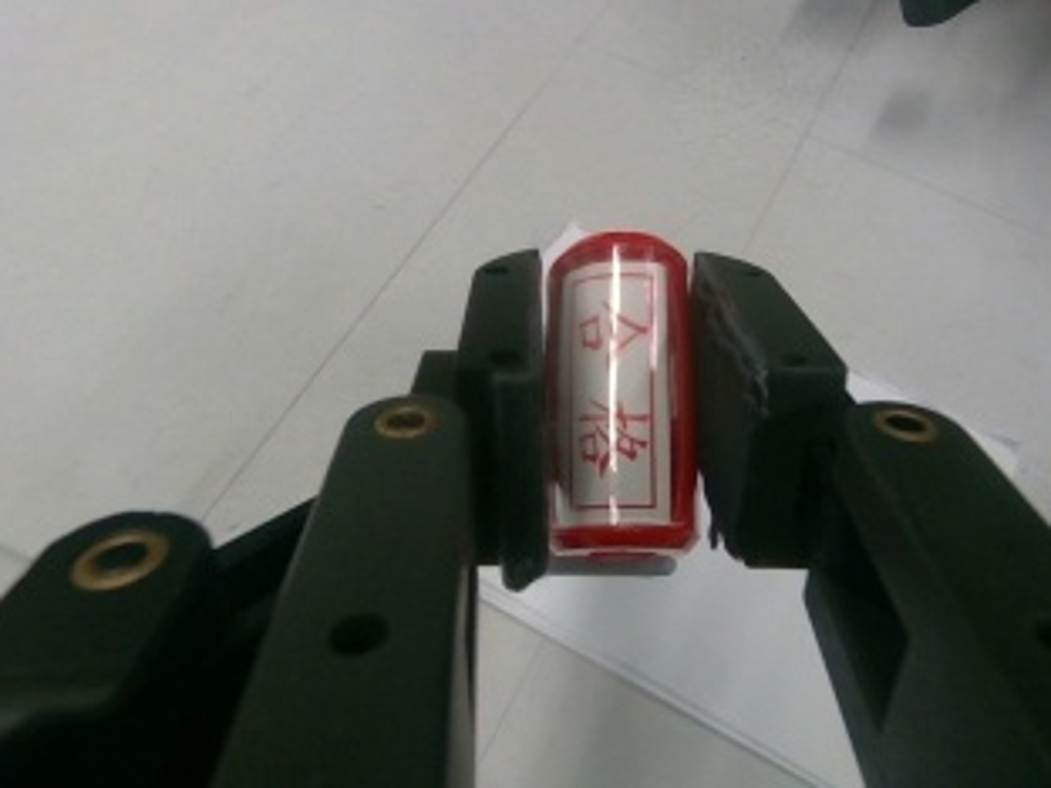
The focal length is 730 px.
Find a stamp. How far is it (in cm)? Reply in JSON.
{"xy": [618, 399], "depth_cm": 10.3}
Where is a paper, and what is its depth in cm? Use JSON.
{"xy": [725, 651], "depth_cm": 17.8}
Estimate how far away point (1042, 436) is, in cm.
21.1
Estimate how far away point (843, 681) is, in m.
0.078
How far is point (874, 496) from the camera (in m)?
0.071
